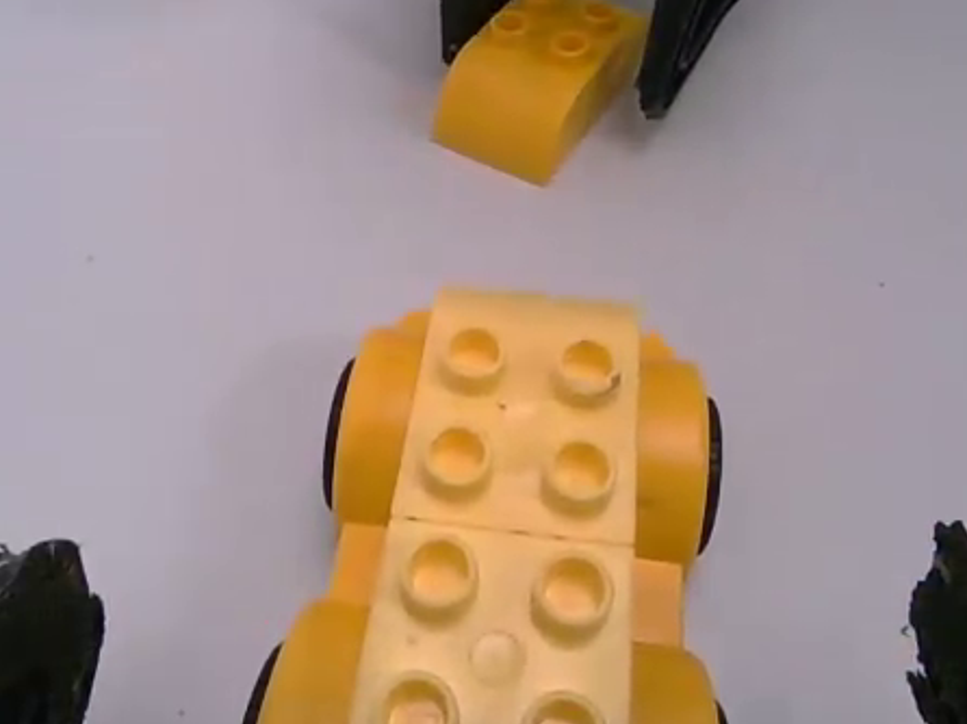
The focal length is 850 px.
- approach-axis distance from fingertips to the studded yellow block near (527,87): 5.0 inches
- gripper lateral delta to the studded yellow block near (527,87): 0.3 inches right
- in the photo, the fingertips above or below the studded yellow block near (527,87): below
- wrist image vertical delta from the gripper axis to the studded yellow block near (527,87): 1.1 inches up
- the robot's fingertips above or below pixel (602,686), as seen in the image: above
